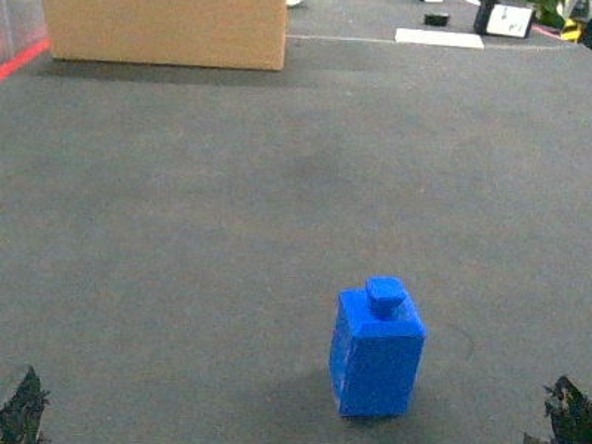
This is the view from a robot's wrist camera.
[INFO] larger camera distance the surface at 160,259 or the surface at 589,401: The surface at 160,259
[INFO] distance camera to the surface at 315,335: 46.0 centimetres
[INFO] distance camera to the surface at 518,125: 98.8 centimetres
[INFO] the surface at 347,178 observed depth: 74.5 centimetres
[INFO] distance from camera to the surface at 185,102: 97.6 centimetres
